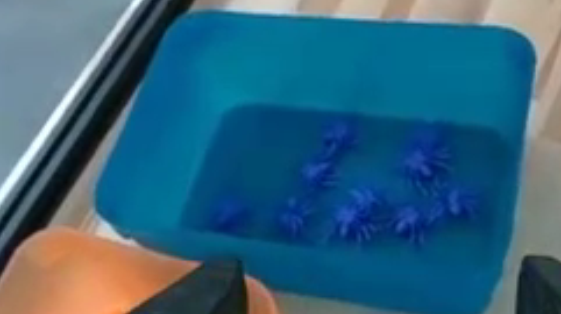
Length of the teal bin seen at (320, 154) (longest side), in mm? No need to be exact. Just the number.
192

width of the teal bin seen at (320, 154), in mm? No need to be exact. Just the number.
133

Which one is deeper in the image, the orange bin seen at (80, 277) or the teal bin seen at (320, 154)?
teal bin

